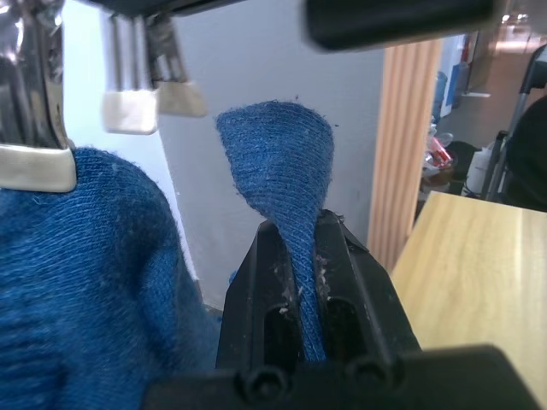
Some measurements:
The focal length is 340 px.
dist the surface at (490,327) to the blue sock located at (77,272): 28.7 centimetres.
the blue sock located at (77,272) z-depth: 8.4 centimetres.
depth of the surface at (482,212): 39.4 centimetres.
